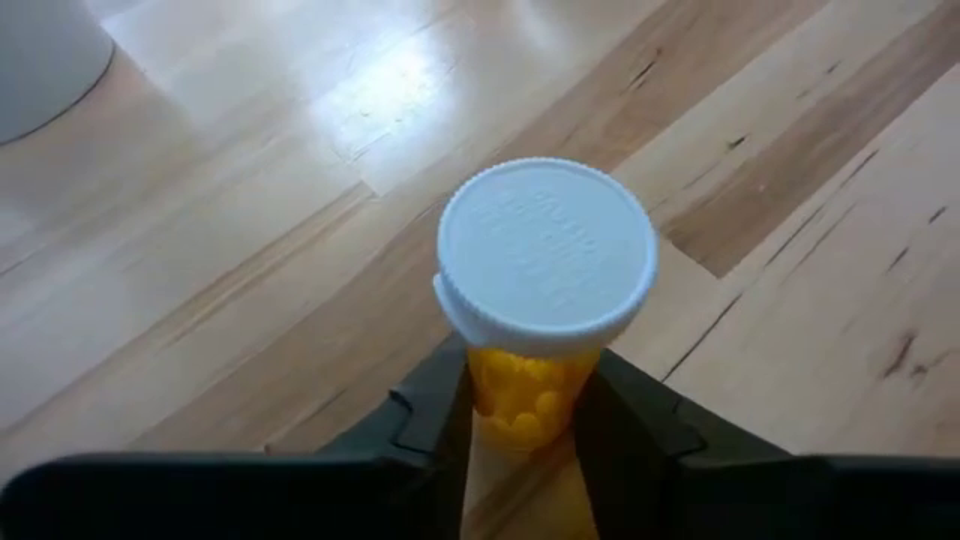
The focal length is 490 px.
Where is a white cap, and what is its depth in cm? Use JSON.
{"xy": [548, 237], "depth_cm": 6.2}
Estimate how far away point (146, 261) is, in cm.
15.6
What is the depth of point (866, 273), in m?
0.12
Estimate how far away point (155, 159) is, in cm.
18.2
